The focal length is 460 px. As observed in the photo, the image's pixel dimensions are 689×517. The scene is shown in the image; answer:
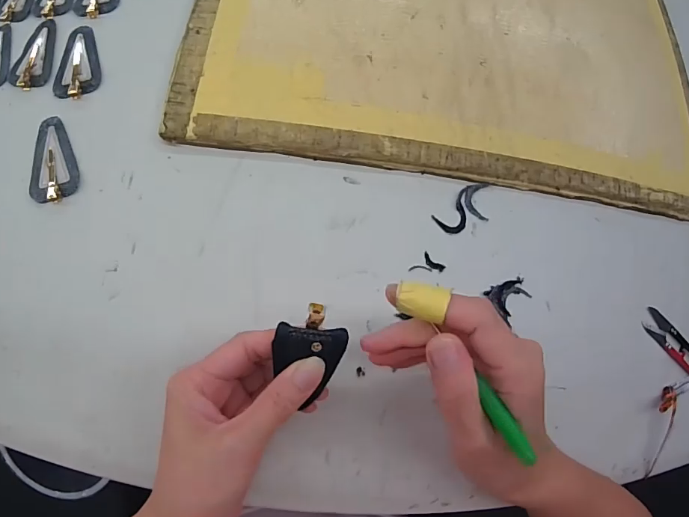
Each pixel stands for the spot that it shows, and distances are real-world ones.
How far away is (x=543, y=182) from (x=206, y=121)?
255mm

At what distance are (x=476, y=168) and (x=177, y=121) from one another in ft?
0.704

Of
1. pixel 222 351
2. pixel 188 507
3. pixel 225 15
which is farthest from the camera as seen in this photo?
pixel 225 15

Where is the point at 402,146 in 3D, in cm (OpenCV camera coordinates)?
(4.2, -7.6, 31.3)

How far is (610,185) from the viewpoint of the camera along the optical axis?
33.9 cm

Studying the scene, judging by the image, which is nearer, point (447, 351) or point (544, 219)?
point (447, 351)

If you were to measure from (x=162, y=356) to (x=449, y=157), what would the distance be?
0.238m

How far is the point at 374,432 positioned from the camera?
29.6 centimetres

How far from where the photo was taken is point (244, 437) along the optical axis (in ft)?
0.701

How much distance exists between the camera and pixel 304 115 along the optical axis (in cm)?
30.5

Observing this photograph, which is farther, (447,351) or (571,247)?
(571,247)

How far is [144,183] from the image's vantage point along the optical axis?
29.3 cm

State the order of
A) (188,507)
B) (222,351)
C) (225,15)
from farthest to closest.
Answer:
(225,15) > (222,351) > (188,507)

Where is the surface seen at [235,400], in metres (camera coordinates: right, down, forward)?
(-0.060, 0.084, 0.255)

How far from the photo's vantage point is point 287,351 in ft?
0.799

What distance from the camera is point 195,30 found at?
0.988 feet

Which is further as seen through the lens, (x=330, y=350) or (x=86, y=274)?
(x=86, y=274)

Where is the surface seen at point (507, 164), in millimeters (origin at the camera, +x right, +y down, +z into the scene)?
(123, -65, 324)

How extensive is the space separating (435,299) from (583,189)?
0.203m

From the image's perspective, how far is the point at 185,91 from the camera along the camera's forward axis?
293mm

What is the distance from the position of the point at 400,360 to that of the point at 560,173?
7.74 inches

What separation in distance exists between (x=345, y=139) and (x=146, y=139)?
0.142m

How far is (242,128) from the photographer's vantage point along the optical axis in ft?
0.977
